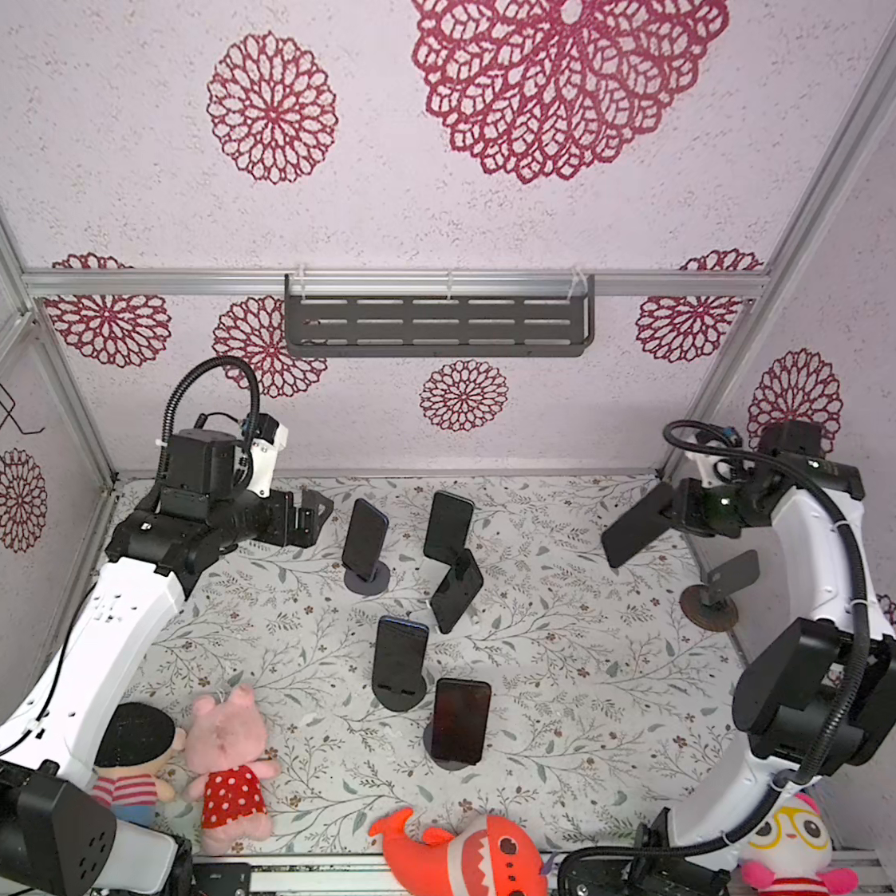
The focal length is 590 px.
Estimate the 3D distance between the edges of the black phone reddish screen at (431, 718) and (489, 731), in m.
0.079
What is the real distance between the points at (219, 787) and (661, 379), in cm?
103.5
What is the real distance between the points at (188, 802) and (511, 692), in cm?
50.4
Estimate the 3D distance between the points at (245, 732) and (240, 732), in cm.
0.8
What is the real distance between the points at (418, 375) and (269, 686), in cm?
62.0
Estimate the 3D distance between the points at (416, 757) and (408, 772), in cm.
2.5
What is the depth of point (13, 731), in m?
0.427
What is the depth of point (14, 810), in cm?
44.8
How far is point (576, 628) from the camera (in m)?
1.013
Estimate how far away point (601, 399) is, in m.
1.156
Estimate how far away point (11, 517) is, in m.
0.956
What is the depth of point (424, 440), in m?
1.237
